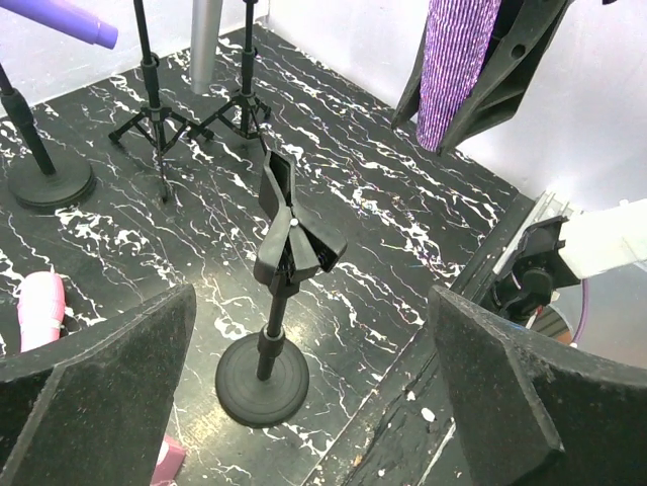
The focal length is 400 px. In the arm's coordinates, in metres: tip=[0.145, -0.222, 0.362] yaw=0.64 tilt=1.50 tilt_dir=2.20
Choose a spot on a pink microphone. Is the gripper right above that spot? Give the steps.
Pink microphone: pixel (41, 303)
Spot straight below the gripper: (252, 448)
Error right in the picture ≈ -0.248 m
Error up in the picture ≈ 0.130 m
Picture right, in the arm's axes = (cos(yaw), sin(yaw)) = (cos(0.64), sin(0.64)) = (0.802, 0.597)
Picture up, in the arm's axes = (-sin(yaw), cos(yaw)) = (-0.597, 0.802)
Move = error right × picture right + error up × picture up = -0.248 × (0.802, 0.597) + 0.130 × (-0.597, 0.802) = (-0.277, -0.044) m
Goal = tip + move = (0.145, -0.222) + (-0.277, -0.044) = (-0.132, -0.266) m
Distance to move = √((-0.277)² + (-0.044)²) = 0.280 m
Lined up (within 0.02 m)? 0.280 ≥ 0.02, so no
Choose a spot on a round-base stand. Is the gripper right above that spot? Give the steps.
Round-base stand: pixel (259, 404)
Spot straight below the gripper: (252, 448)
Error right in the picture ≈ 0.002 m
Error up in the picture ≈ 0.043 m
Picture right, in the arm's axes = (cos(yaw), sin(yaw)) = (cos(0.64), sin(0.64)) = (0.802, 0.597)
Picture up, in the arm's axes = (-sin(yaw), cos(yaw)) = (-0.597, 0.802)
Move = error right × picture right + error up × picture up = 0.002 × (0.802, 0.597) + 0.043 × (-0.597, 0.802) = (-0.024, 0.036) m
Goal = tip + move = (0.145, -0.222) + (-0.024, 0.036) = (0.121, -0.186) m
Distance to move = √((-0.024)² + 0.036²) = 0.043 m
Lined up (within 0.02 m)? 0.043 ≥ 0.02, so no
